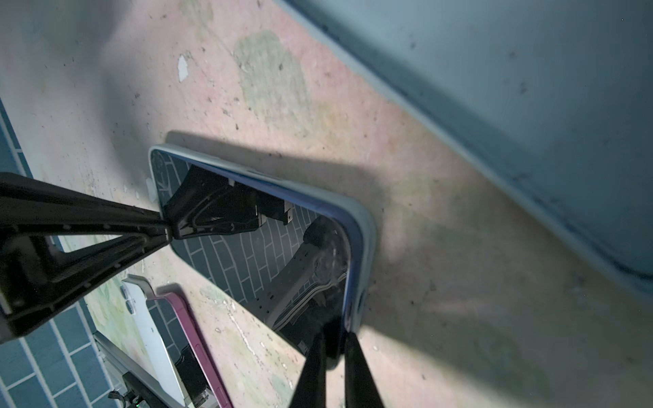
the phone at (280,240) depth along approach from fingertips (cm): 3.2
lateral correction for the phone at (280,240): left
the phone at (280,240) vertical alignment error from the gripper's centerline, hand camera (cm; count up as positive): +2.7
